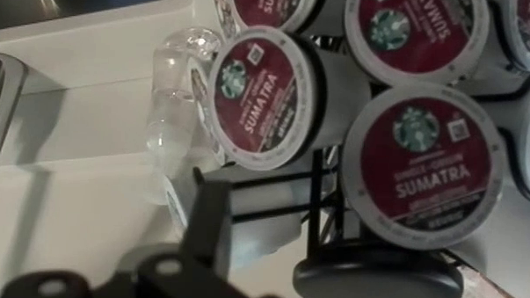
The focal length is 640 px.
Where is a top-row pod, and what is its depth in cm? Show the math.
Location: (425, 164)
Edge pixels: (399, 245), (447, 88)
Span in the image = sqrt((447 - 399)^2 + (245 - 88)^2) = 164 px
Real span ≈ 4.9 cm
Distance from the camera = focal length * real span / span in the image = 640 * 4.9 / 164 = 19.1 cm
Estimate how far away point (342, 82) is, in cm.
22.0
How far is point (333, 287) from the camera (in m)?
0.242
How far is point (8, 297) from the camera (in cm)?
10.4
